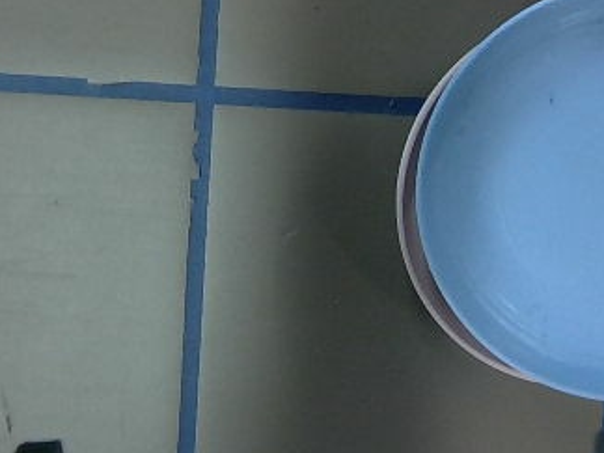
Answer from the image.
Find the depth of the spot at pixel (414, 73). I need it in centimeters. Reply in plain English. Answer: Along the camera's viewing axis, the spot at pixel (414, 73) is 47cm out.
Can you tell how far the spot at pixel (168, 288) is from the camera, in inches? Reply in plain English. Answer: From where the picture was taken, the spot at pixel (168, 288) is about 19in away.
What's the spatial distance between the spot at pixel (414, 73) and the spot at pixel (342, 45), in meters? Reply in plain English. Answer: Taking depth into account, the spot at pixel (414, 73) and the spot at pixel (342, 45) are 0.04m apart.
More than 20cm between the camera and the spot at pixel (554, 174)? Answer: Yep.
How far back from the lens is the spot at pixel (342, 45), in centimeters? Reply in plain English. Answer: The spot at pixel (342, 45) has a depth from the camera of 46cm.
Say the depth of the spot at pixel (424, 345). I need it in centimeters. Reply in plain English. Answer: Along the camera's viewing axis, the spot at pixel (424, 345) is 50cm out.
